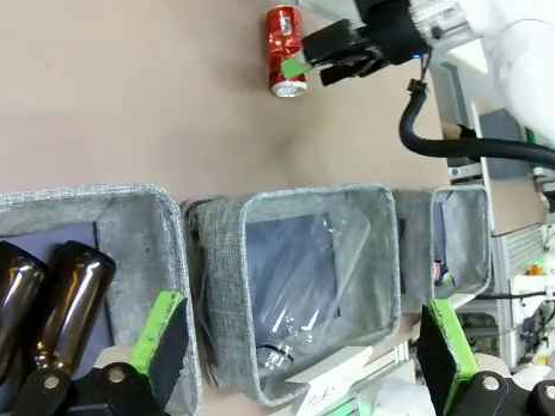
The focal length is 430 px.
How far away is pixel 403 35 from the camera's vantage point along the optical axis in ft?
1.404

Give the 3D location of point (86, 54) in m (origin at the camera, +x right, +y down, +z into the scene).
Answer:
(-0.208, -0.166, 0.420)

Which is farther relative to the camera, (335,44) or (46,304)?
(335,44)

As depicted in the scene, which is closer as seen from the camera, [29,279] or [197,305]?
[29,279]

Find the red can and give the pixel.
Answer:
(284, 49)

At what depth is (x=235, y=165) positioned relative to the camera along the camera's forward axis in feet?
1.789

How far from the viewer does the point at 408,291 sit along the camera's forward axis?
0.706 meters

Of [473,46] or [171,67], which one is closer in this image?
[171,67]

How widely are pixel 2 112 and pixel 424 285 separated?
644 millimetres

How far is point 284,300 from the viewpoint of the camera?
0.561 meters

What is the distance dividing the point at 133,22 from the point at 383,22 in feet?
0.949

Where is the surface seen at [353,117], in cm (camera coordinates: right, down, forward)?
(13.3, -15.7, 73.8)

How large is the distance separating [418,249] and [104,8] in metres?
0.585

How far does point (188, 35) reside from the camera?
51.9 cm

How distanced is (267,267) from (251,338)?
5.89 inches

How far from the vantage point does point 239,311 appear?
0.411 m

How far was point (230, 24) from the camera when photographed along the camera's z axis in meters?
0.570

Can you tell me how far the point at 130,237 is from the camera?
38.8 cm
